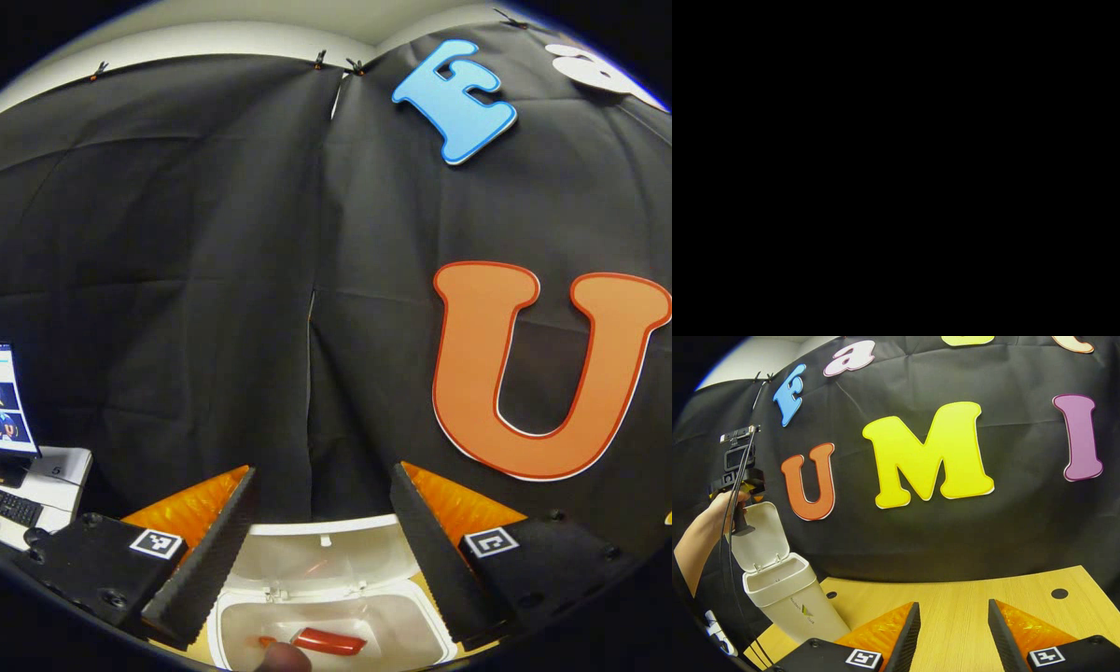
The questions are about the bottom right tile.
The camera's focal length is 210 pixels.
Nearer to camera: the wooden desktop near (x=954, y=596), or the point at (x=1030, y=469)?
the point at (x=1030, y=469)

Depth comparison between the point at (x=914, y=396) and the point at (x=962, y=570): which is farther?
the point at (x=962, y=570)

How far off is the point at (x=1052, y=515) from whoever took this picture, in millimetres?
about 426 millimetres

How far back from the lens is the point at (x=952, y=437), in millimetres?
about 466 millimetres

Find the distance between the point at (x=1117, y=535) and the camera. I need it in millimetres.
about 333 millimetres

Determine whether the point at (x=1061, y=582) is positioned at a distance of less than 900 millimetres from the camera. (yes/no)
yes

